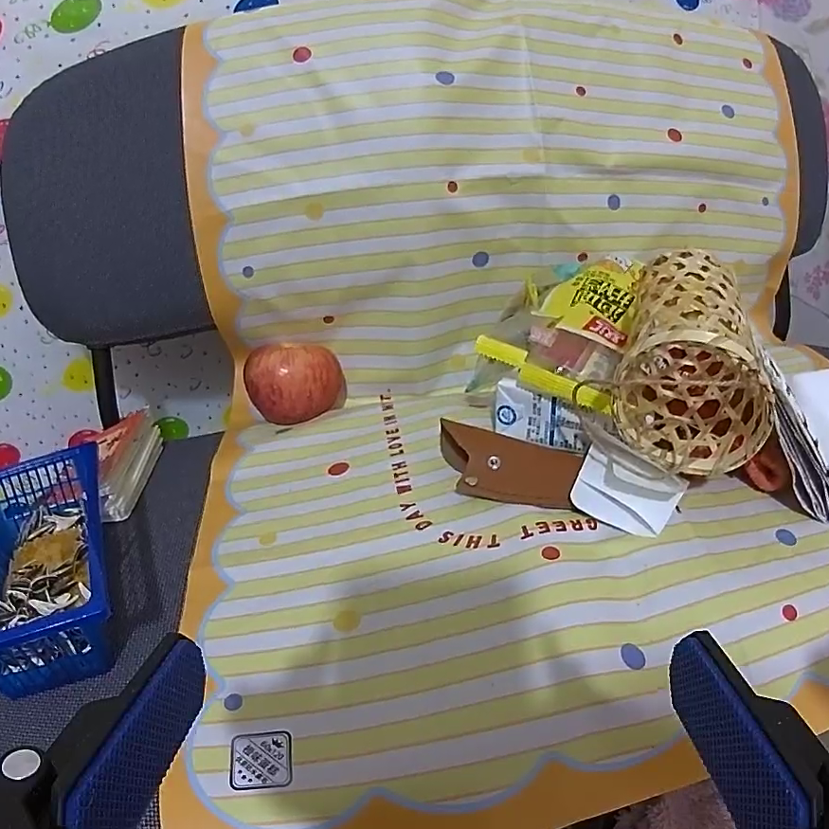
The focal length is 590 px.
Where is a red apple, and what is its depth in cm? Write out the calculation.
Position in the image: (294, 383)
Edges: (247, 393), (342, 370)
Span in the image = √((342 − 247)² + (393 − 370)²) = 98 px
Actual span ≈ 8.0 cm
Depth = focal length × actual span ÷ span in the image = 590 × 8.0 ÷ 98 = 48.2 cm
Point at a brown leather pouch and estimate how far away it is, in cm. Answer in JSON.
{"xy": [507, 473], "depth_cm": 34.7}
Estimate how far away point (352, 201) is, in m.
0.418
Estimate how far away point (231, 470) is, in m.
0.419
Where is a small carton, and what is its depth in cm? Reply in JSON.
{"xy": [540, 416], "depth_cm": 37.8}
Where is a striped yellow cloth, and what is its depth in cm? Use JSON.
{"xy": [431, 610], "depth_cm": 29.1}
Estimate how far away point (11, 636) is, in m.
0.216
